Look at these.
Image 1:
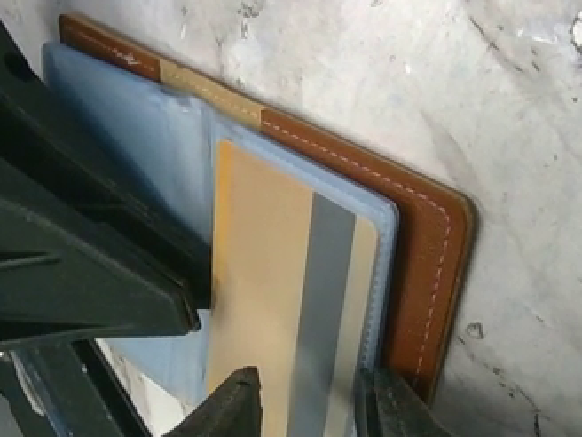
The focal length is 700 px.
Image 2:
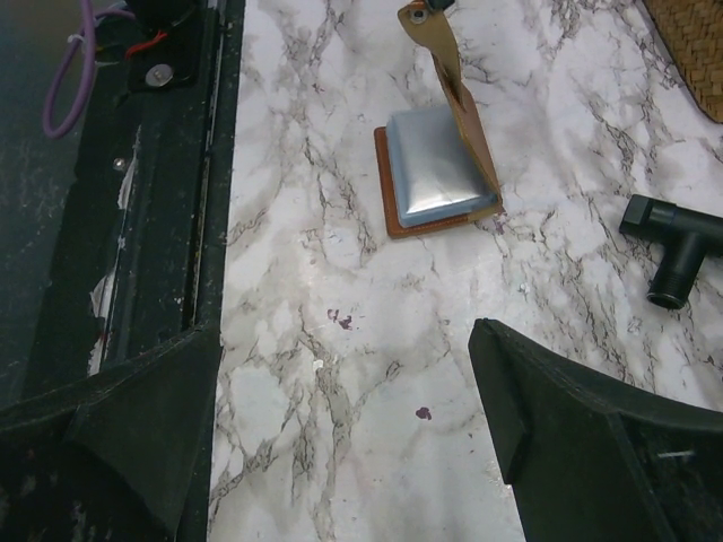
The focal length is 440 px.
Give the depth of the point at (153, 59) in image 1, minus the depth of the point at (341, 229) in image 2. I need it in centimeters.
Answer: -14 centimetres
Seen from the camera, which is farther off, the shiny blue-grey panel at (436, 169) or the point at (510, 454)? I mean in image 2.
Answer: The shiny blue-grey panel at (436, 169)
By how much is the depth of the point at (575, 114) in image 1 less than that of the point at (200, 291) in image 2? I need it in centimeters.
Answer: 23 centimetres
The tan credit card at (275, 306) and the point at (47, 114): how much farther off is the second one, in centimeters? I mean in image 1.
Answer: About 3 centimetres
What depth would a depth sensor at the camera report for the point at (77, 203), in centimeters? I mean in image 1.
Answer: About 20 centimetres
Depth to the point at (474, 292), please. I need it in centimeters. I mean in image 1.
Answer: About 13 centimetres
